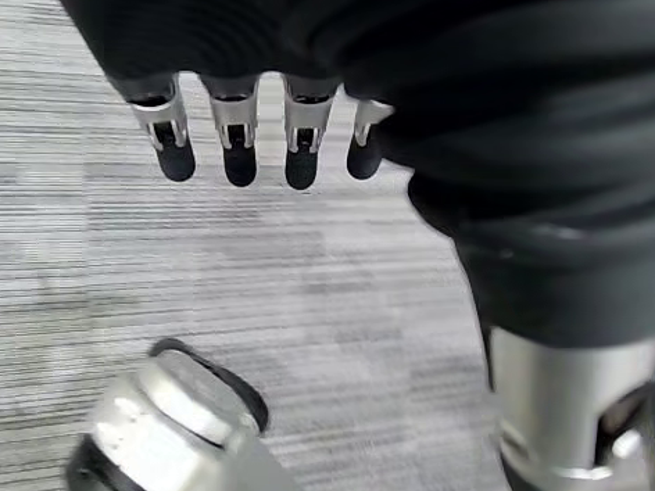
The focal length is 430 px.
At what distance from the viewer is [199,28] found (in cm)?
7.4

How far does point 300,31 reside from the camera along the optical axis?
0.220 feet

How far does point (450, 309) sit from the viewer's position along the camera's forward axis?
0.74 metres

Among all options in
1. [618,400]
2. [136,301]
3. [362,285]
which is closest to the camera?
[618,400]

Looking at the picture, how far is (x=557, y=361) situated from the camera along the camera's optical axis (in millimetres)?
83

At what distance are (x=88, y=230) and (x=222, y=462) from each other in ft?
1.46

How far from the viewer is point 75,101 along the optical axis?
59.8 centimetres

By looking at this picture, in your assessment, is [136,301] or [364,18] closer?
[364,18]

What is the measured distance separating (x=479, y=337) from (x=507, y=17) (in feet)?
2.48

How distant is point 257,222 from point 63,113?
0.32 meters

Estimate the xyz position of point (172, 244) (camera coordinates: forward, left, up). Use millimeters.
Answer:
(608, 225, 1)

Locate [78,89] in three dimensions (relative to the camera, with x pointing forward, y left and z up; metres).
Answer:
(0.602, 0.364, 0.228)

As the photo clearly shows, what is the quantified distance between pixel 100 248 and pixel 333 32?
605 millimetres

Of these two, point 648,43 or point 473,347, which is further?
point 473,347

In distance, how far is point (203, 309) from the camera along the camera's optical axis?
60.8 cm

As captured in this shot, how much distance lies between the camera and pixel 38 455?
1.689 ft

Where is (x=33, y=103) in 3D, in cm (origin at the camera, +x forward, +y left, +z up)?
(58.0, 41.6, 20.2)

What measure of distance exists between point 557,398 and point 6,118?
71.3 cm

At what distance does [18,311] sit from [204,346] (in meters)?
0.24

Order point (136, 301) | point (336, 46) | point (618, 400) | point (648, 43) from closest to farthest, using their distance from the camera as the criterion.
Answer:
point (648, 43) < point (336, 46) < point (618, 400) < point (136, 301)

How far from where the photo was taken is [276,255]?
655mm

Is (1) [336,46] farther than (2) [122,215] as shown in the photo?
No

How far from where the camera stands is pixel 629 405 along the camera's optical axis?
0.09 m
